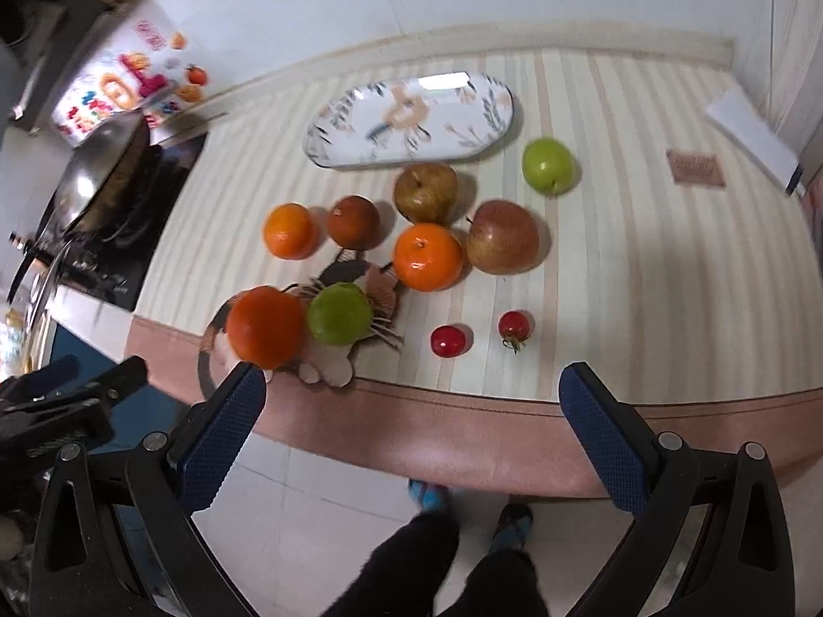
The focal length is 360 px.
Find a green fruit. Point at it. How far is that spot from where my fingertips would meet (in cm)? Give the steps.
Where the fingertips would meet: at (414, 361), depth ~ 12.9 cm
Green fruit: at (339, 315), depth ~ 30.5 cm
Forward = object depth - fingertip depth = 30.5 - 12.9 = 17.6 cm
Right of the fingertips ~ -6.4 cm
Down from the fingertips ~ 0.9 cm
Distance = sqrt(forward**2 + right**2 + down**2) = sqrt(17.6**2 + (-6.4)**2 + 0.9**2) = 18.7 cm
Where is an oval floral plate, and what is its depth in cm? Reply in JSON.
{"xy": [441, 116], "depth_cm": 42.8}
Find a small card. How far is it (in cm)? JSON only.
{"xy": [689, 168], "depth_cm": 30.3}
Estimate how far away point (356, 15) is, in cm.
45.6
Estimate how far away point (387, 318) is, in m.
0.339
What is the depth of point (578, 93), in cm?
39.3
